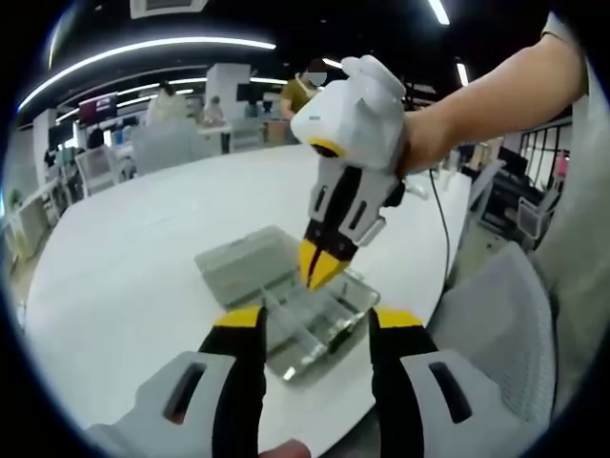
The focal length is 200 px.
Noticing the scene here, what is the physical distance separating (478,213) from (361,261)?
2824 mm

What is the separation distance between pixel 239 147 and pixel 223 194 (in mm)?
2504

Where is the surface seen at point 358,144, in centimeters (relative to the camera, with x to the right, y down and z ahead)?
(2.8, -4.9, 11.8)

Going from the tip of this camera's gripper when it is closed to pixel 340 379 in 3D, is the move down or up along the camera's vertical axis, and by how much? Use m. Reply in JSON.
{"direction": "down", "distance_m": 0.131}

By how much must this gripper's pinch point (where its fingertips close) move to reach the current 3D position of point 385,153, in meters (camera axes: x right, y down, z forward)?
(0.051, -0.098, 0.002)

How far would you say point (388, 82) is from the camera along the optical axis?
0.304 ft

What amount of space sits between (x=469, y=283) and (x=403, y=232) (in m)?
0.239

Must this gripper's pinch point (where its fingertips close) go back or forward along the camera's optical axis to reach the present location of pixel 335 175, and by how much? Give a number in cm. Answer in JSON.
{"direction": "forward", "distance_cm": 6.1}

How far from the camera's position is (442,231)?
1.622 ft

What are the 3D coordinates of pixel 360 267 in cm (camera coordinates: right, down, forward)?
(8.6, 8.2, 35.8)

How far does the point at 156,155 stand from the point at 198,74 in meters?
3.733

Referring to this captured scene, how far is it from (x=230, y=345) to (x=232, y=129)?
3066 millimetres

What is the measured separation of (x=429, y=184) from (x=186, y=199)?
103.1 cm

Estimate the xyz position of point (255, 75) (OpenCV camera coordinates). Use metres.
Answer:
(-1.265, -3.214, 3.463)

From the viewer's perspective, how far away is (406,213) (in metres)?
0.569

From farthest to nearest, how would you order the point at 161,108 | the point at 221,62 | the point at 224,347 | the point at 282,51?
the point at 282,51
the point at 221,62
the point at 161,108
the point at 224,347

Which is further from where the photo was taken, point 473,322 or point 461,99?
point 473,322

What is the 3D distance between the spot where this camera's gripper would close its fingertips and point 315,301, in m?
0.172

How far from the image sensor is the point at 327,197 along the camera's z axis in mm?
189

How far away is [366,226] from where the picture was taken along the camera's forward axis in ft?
0.534

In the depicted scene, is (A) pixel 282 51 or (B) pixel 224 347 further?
(A) pixel 282 51

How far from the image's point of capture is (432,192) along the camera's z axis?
780 millimetres

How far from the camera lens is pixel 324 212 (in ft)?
0.623

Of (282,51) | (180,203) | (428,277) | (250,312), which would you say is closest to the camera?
(250,312)

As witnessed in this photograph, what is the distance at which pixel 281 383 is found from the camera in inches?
6.86

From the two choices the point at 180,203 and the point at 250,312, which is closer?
the point at 250,312

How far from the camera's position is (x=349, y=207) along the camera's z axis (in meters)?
0.183
